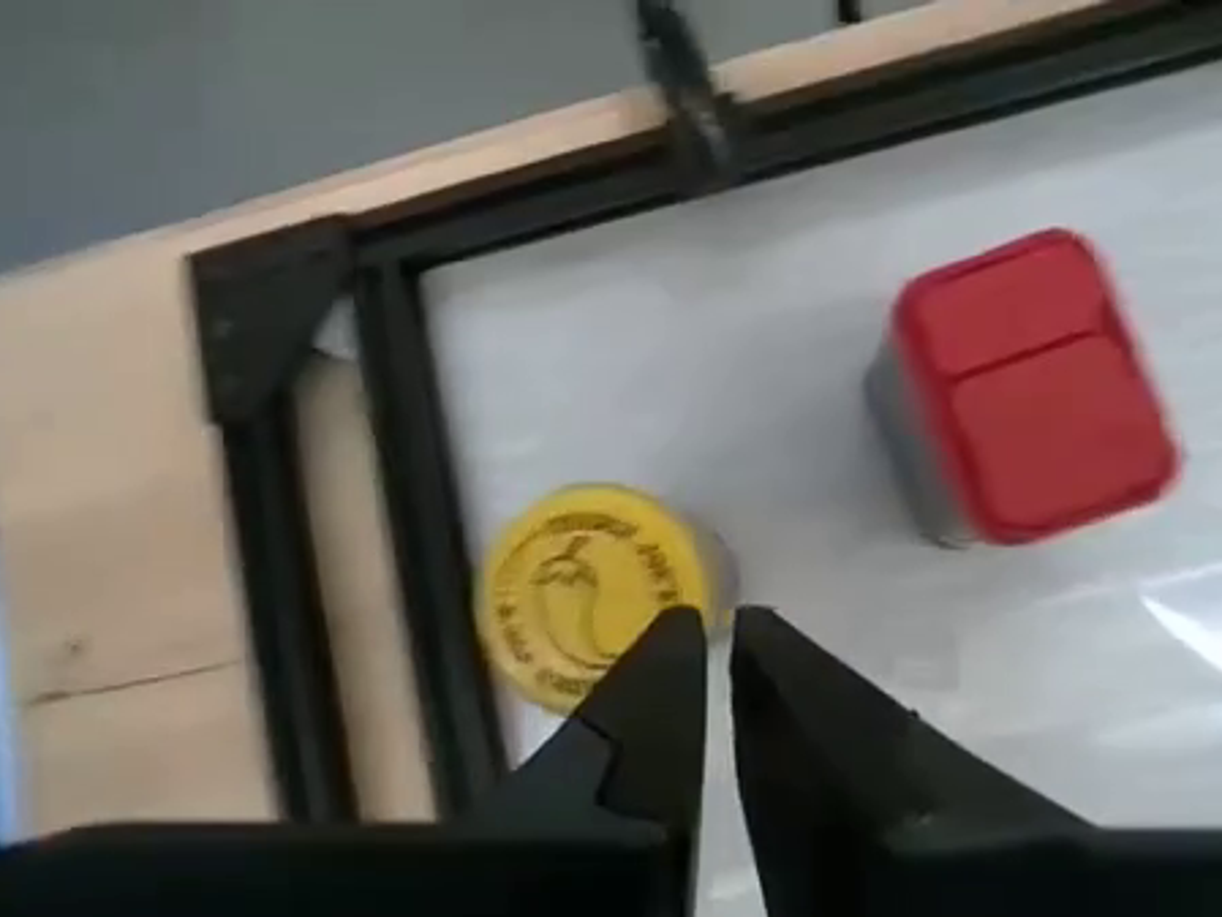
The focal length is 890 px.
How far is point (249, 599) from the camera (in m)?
0.292
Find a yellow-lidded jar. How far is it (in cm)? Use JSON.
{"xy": [581, 591], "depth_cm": 18.3}
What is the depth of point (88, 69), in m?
1.344
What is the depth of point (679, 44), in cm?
26.7
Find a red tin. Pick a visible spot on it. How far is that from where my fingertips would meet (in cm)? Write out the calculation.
Where the fingertips would meet: at (724, 652), depth: about 11.0 cm
Red tin: at (1027, 390), depth: about 19.5 cm
Ahead = object depth - fingertip depth = 19.5 - 11.0 = 8.5 cm
Right of the fingertips: about 7.5 cm
Down from the fingertips: about -4.3 cm
Total distance = sqrt(ahead^2 + right^2 + down^2) = sqrt(8.5^2 + 7.5^2 + (-4.3)^2) = 12.1 cm
